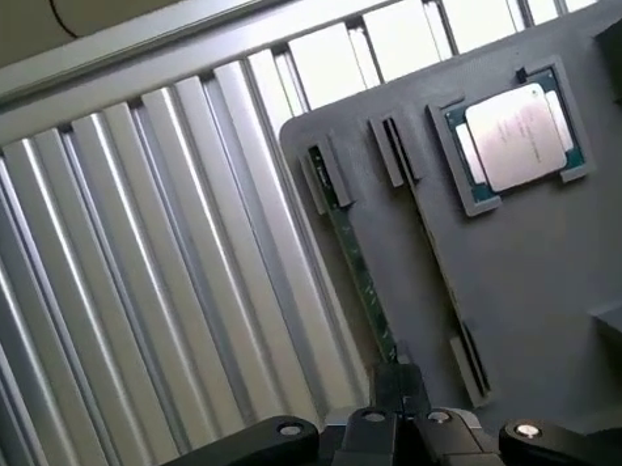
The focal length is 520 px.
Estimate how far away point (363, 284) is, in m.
0.244
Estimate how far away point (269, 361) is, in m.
0.276
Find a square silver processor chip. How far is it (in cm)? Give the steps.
Location: (515, 131)
Opposite edges: (501, 95), (532, 180)
Span in pixels = sqrt((532 - 501)^2 + (180 - 95)^2) = 90 px
True span ≈ 4.2 cm
Distance = focal length * true span / span in pixels = 520 * 4.2 / 90 = 24.3 cm
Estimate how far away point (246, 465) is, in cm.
9.2
